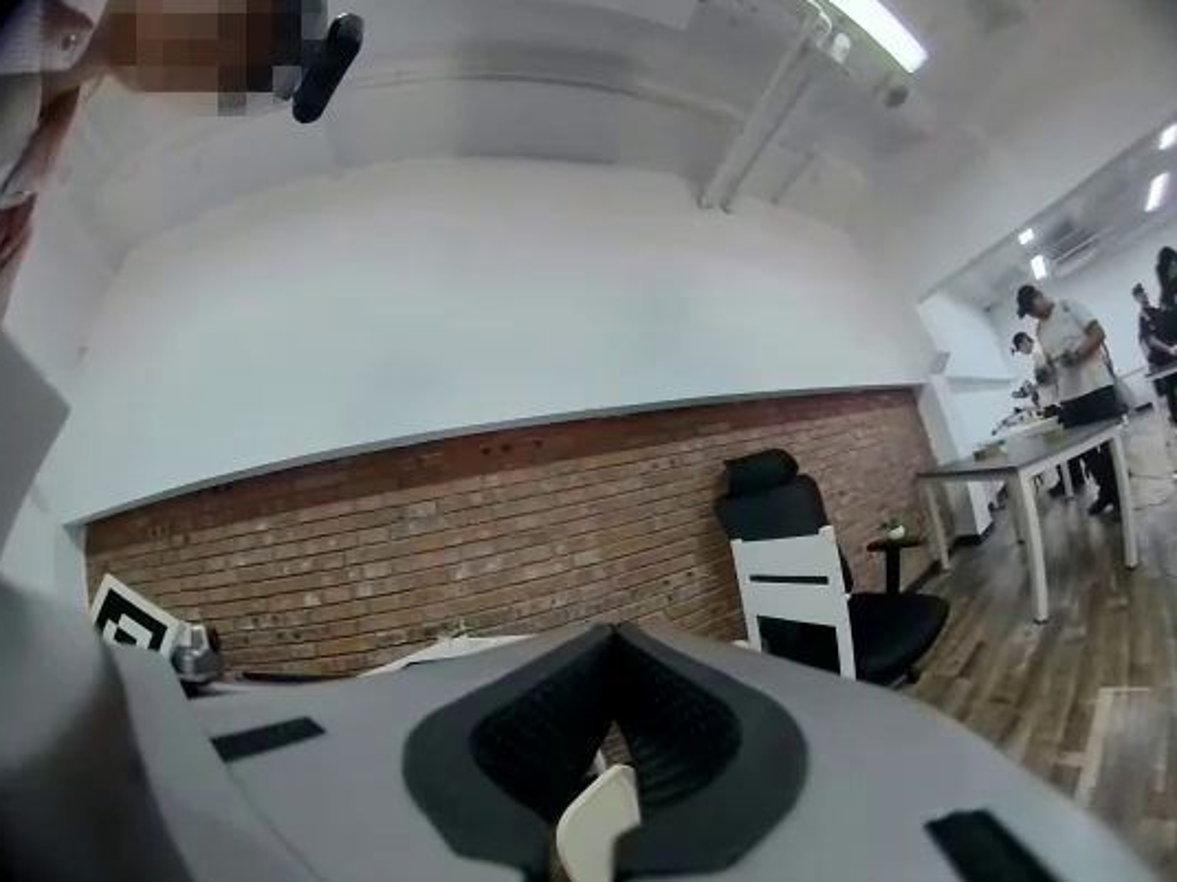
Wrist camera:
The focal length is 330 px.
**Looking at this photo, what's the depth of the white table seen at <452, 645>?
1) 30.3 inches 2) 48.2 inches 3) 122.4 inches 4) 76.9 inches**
1)

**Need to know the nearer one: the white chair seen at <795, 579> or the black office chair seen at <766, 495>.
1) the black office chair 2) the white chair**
2)

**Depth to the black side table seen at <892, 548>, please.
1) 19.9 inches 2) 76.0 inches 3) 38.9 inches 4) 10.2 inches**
3)

